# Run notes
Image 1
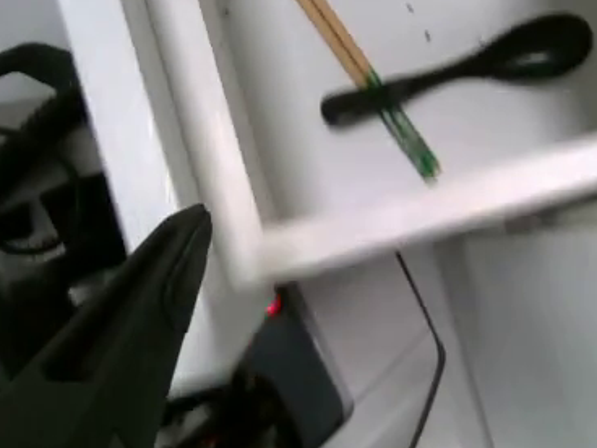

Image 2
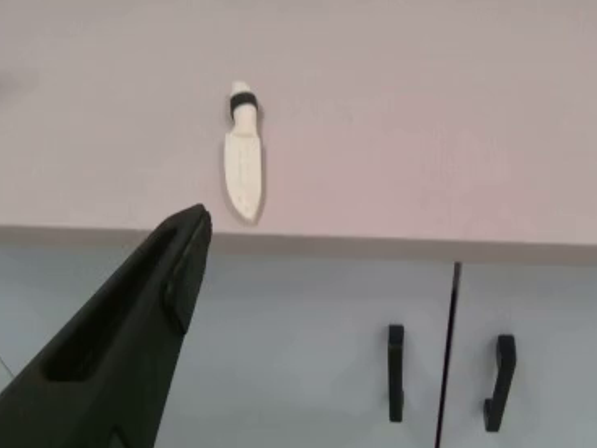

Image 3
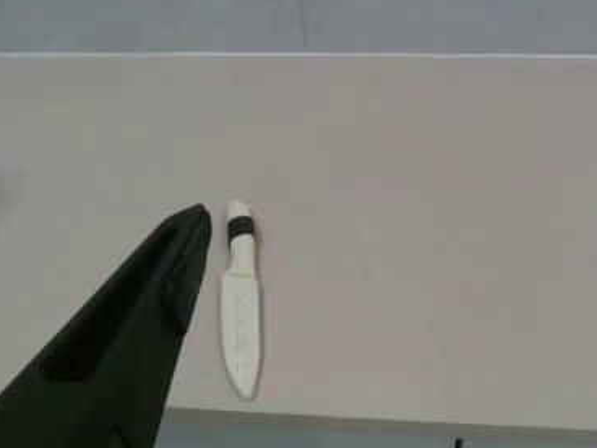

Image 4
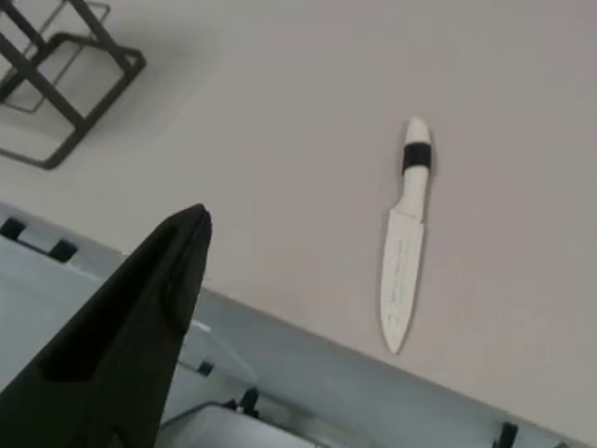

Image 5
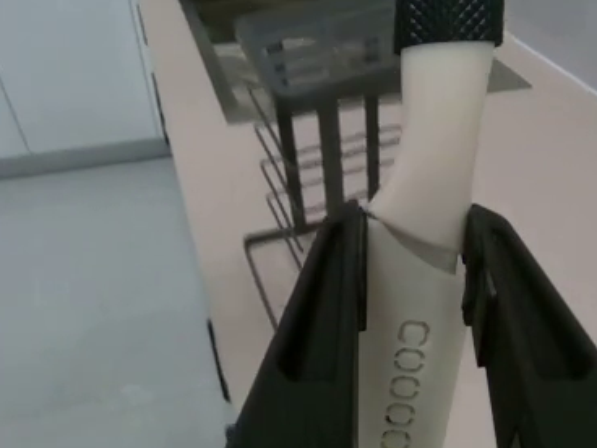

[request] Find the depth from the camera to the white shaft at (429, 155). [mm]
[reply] Approximately 111 millimetres
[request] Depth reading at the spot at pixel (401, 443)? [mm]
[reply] Approximately 132 millimetres
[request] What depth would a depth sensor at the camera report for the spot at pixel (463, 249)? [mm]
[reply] Approximately 116 millimetres
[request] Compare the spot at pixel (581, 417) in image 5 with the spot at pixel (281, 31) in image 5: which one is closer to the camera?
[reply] The spot at pixel (581, 417) in image 5
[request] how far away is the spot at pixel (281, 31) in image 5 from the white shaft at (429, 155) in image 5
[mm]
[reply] Approximately 227 millimetres
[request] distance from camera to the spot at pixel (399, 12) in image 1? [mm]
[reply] Approximately 335 millimetres
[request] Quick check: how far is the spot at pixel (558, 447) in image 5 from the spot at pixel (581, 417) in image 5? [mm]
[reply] Approximately 6 millimetres
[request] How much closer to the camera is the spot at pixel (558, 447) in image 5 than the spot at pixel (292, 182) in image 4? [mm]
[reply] 368 millimetres
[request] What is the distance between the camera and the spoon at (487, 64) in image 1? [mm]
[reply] Approximately 315 millimetres
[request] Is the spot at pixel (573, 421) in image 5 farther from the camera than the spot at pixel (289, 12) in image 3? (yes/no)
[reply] No
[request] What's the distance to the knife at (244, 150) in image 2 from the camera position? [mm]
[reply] Approximately 391 millimetres
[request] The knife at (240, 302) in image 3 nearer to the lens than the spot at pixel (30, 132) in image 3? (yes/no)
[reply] Yes
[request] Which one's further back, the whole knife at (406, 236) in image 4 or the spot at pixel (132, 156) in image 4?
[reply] The spot at pixel (132, 156) in image 4
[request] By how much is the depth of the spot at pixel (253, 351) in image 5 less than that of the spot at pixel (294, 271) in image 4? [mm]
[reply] 66 millimetres
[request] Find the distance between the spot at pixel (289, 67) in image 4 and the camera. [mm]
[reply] Approximately 484 millimetres
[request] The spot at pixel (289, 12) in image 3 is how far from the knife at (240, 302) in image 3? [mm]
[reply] Approximately 479 millimetres
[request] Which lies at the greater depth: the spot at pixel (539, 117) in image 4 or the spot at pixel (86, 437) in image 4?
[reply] The spot at pixel (539, 117) in image 4
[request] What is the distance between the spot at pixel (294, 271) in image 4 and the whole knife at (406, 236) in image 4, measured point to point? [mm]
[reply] Approximately 86 millimetres
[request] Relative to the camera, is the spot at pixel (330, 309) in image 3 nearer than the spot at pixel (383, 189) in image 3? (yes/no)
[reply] Yes
